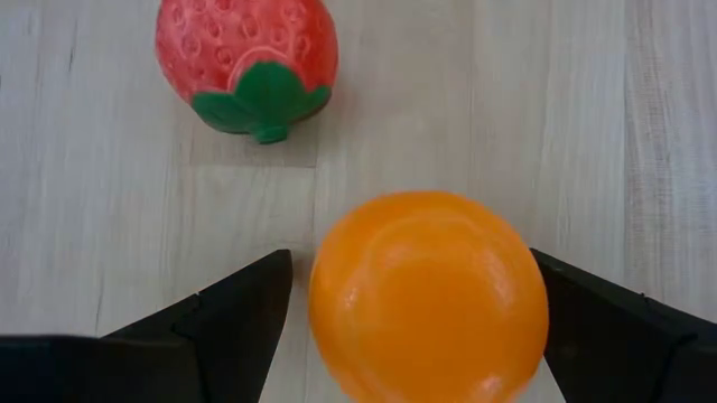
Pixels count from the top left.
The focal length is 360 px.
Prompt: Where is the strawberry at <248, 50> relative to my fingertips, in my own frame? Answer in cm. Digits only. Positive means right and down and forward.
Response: -3.3, -6.0, -1.7

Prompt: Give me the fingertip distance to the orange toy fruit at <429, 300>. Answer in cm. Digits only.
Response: 4.3

